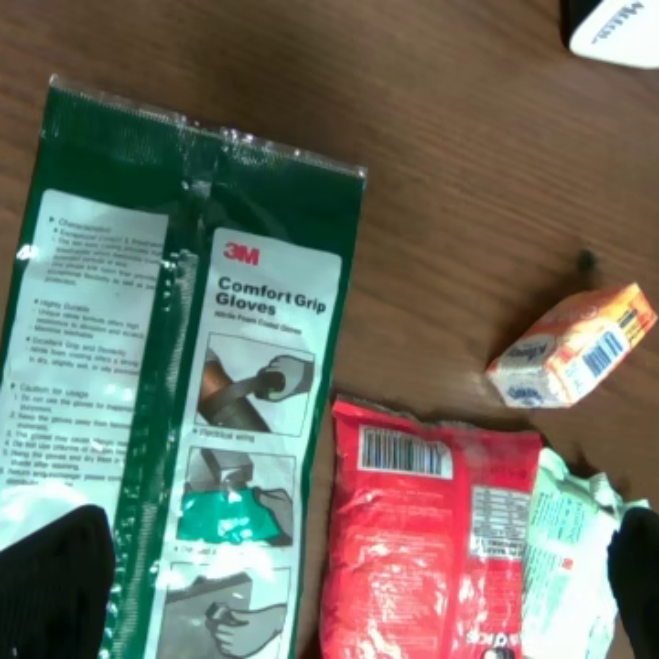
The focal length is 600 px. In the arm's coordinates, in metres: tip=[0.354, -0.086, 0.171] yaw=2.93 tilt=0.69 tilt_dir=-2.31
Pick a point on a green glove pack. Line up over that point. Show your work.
Green glove pack: at (183, 253)
Where the gripper would land: (198, 458)
Error right in the image ≈ -0.010 m
Error up in the image ≈ 0.086 m
Image right, in the arm's axes = (cos(yaw), sin(yaw)) = (cos(2.93), sin(2.93)) = (-0.978, 0.210)
Image up, in the arm's axes = (-sin(yaw), cos(yaw)) = (-0.210, -0.978)
Move = error right × image right + error up × image up = -0.010 × (-0.978, 0.210) + 0.086 × (-0.210, -0.978) = (-0.008, -0.086) m
Goal = tip + move = (0.354, -0.086) + (-0.008, -0.086) = (0.346, -0.172) m
Distance to move = √((-0.008)² + (-0.086)²) = 0.086 m
Lined up already (within 0.02 m)? 0.086 ≥ 0.02, so no
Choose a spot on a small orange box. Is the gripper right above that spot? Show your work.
Small orange box: at (583, 337)
Where the gripper would land: (198, 458)
Error right in the image ≈ 0.168 m
Error up in the image ≈ 0.056 m
Image right, in the arm's axes = (cos(yaw), sin(yaw)) = (cos(2.93), sin(2.93)) = (-0.978, 0.210)
Image up, in the arm's axes = (-sin(yaw), cos(yaw)) = (-0.210, -0.978)
Move = error right × image right + error up × image up = 0.168 × (-0.978, 0.210) + 0.056 × (-0.210, -0.978) = (-0.176, -0.019) m
Goal = tip + move = (0.354, -0.086) + (-0.176, -0.019) = (0.178, -0.105) m
Distance to move = √((-0.176)² + (-0.019)²) = 0.177 m
Lined up (within 0.02 m)? 0.177 ≥ 0.02, so no
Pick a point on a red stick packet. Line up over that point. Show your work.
Red stick packet: at (420, 601)
Where the gripper would land: (198, 458)
Error right in the image ≈ 0.094 m
Error up in the image ≈ -0.063 m
Image right, in the arm's axes = (cos(yaw), sin(yaw)) = (cos(2.93), sin(2.93)) = (-0.978, 0.210)
Image up, in the arm's axes = (-sin(yaw), cos(yaw)) = (-0.210, -0.978)
Move = error right × image right + error up × image up = 0.094 × (-0.978, 0.210) + (-0.063) × (-0.210, -0.978) = (-0.079, 0.081) m
Goal = tip + move = (0.354, -0.086) + (-0.079, 0.081) = (0.275, -0.005) m
Distance to move = √((-0.079)² + 0.081²) = 0.113 m
Lined up already (within 0.02 m)? 0.113 ≥ 0.02, so no
